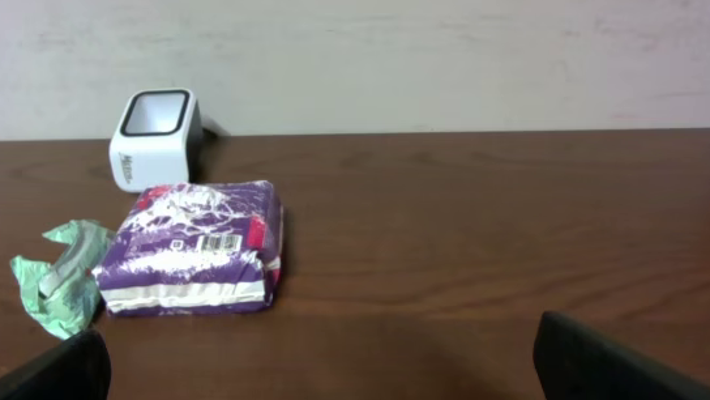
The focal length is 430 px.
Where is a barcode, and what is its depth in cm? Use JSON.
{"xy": [217, 243], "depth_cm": 31.0}
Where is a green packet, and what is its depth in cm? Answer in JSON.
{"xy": [58, 286], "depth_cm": 30.5}
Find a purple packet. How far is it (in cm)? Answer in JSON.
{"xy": [191, 260], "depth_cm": 30.1}
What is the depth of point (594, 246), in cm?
37.6
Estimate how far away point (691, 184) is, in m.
0.456
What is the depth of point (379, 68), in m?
0.563
